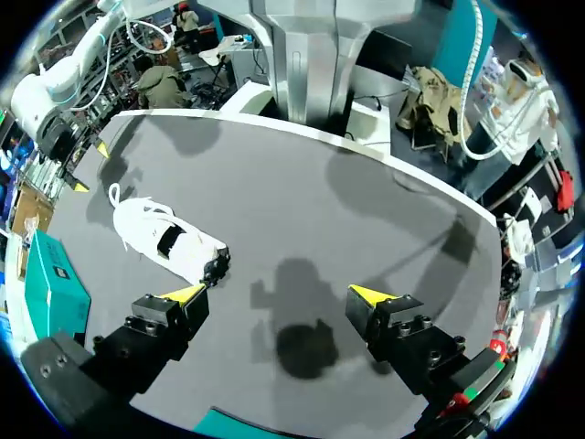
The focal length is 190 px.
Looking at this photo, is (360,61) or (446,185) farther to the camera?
(360,61)

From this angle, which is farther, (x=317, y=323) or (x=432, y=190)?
(x=432, y=190)

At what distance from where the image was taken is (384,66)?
2.084ft

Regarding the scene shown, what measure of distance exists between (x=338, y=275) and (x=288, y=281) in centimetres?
8.6

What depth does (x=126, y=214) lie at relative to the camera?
27.9 centimetres

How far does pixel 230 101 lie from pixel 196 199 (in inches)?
30.33

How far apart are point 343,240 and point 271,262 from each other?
5.22 inches

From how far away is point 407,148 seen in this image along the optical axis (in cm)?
141.7

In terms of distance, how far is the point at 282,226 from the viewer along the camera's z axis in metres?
0.347

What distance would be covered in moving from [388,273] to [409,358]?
0.303 metres

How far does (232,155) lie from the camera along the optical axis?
41.6 centimetres

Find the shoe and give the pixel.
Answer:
(165,242)

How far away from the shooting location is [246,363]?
251mm

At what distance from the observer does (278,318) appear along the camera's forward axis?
0.284 m

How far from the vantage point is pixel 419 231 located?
1.097ft

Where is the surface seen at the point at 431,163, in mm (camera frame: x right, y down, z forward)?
(1365, -504, 1358)

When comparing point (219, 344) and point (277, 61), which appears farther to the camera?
point (277, 61)

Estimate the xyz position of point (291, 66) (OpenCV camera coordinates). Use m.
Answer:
(0.022, -0.507, 0.503)
